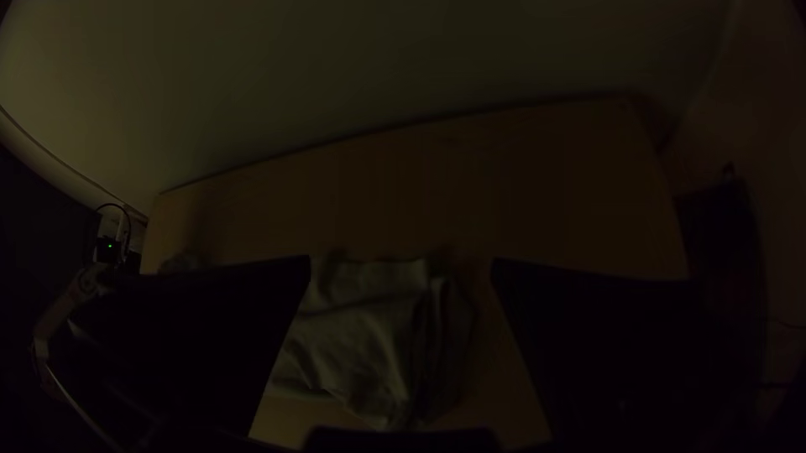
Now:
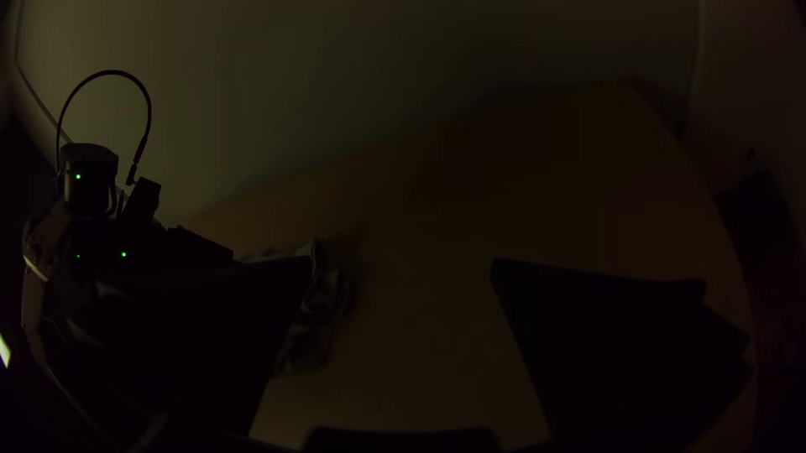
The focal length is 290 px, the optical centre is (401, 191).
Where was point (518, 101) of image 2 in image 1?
[509, 110]
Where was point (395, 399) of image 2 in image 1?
[374, 420]
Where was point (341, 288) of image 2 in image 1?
[315, 314]
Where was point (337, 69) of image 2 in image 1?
[301, 60]
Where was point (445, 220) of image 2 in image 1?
[420, 251]
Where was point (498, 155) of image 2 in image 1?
[481, 180]
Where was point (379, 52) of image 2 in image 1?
[353, 44]
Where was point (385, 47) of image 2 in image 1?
[361, 38]
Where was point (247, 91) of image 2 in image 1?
[197, 81]
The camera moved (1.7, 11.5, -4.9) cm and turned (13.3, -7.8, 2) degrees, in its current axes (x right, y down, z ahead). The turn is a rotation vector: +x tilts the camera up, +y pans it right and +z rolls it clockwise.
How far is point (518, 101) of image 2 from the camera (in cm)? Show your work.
Match in image 1: (509, 110)
Lens distortion: too large to triangulate
Depth ~ 44.3 cm
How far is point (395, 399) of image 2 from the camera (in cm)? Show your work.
Match in image 1: (374, 420)
Lens distortion: too large to triangulate
Depth ~ 25.1 cm
